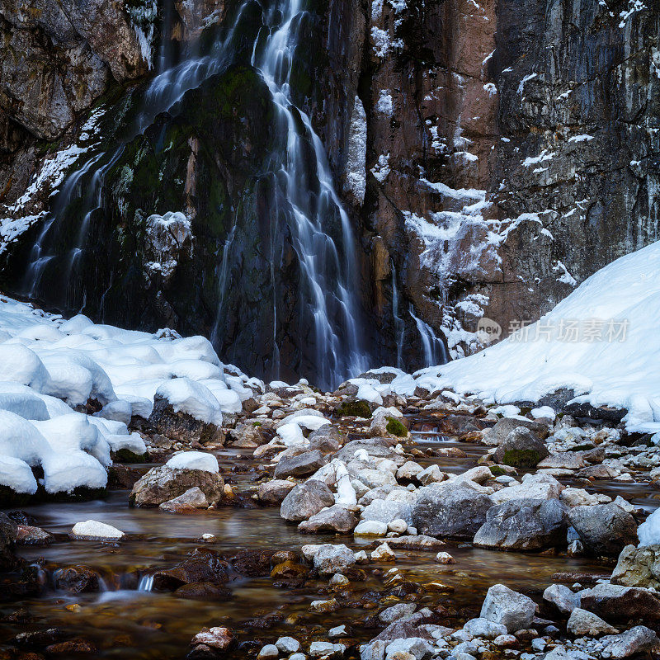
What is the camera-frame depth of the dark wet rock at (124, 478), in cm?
600.8
